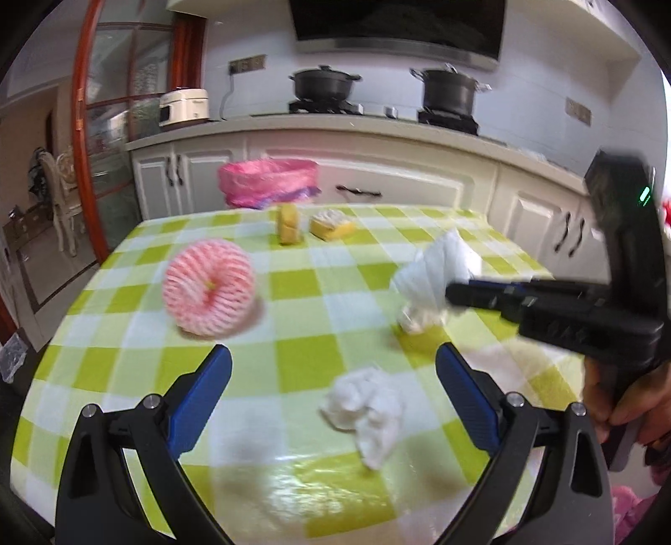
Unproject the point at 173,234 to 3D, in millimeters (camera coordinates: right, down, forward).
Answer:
(-297, -78, 408)

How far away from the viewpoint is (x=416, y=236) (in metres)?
0.44

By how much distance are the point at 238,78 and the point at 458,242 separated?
61.71 inches

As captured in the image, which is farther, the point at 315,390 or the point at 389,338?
the point at 389,338

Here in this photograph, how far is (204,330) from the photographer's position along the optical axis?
0.701 feet

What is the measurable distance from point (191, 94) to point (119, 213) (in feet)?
2.49

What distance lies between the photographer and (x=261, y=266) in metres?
0.33

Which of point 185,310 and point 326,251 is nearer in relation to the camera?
point 185,310

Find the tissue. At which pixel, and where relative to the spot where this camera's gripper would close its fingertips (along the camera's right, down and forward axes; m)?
(436,273), offset (0.074, -0.037, 0.046)

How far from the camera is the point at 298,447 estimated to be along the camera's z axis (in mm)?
149

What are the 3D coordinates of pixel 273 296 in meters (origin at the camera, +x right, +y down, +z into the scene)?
(-0.068, 0.023, 0.283)

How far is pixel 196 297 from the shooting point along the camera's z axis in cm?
20.3

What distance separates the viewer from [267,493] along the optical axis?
0.12 metres

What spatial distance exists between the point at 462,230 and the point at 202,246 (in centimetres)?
47.9

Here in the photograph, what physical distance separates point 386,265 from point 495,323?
16.4 centimetres

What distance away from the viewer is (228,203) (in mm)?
551

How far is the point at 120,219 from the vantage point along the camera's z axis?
1072mm

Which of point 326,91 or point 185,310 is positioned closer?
point 185,310
